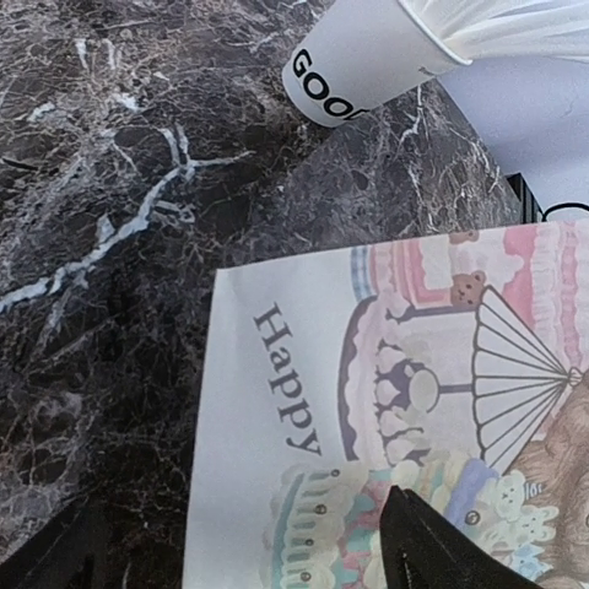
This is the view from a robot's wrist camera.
* **EE-frame vertical error the white cup at (369,49):** 5.2 inches up
* **the white cup at (369,49) lateral offset relative to the gripper:** 2.9 inches to the right
* **jaw tips to the white cup at (369,49) forward along the gripper's axis:** 7.2 inches
